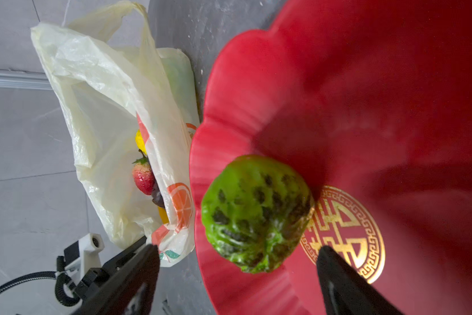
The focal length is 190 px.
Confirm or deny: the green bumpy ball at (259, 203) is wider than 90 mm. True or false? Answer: false
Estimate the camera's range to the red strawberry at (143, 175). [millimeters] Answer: It's 371 mm away.
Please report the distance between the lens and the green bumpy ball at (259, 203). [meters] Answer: Maybe 0.105 m.
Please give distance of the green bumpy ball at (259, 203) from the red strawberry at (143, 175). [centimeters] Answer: That's roughly 33.1 cm.
